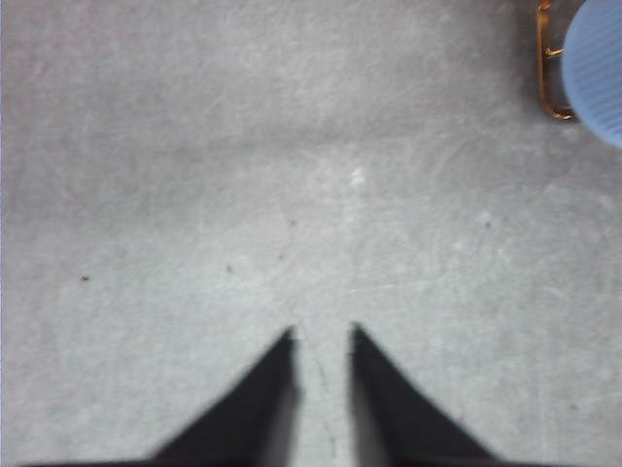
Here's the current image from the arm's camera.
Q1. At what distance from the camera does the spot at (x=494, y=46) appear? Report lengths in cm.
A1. Its depth is about 24.7 cm.

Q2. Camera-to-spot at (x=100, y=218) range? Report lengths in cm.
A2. Depth: 23.0 cm.

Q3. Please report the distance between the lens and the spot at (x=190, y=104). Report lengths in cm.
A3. The depth is 23.1 cm.

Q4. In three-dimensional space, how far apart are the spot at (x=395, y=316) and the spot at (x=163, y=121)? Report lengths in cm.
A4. approx 16.4 cm

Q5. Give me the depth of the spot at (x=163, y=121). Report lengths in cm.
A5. 23.0 cm, roughly.

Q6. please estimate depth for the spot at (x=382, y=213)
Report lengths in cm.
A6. 24.6 cm from the camera.

